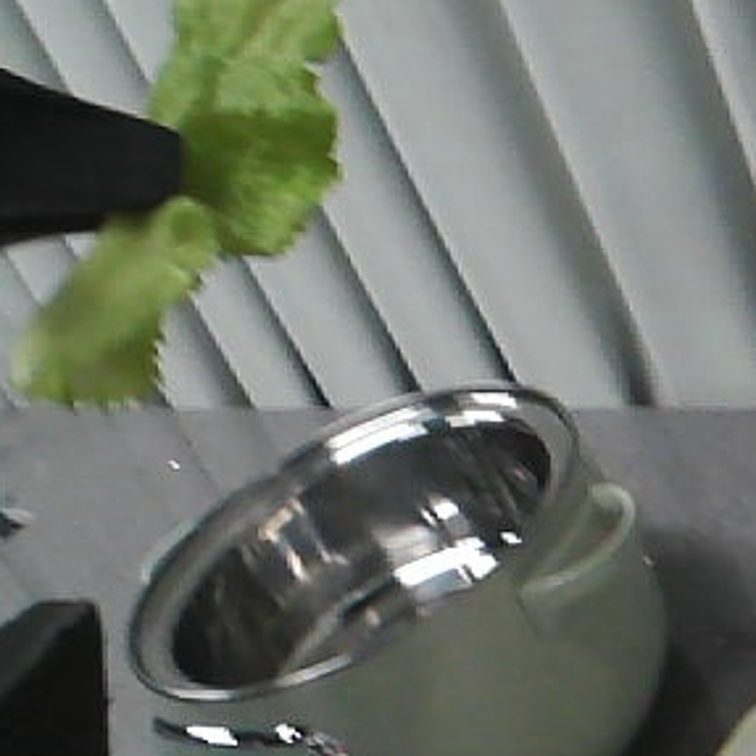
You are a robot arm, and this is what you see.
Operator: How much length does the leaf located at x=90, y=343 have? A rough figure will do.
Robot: 7 centimetres.
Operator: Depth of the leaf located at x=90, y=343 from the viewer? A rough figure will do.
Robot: 36 centimetres.
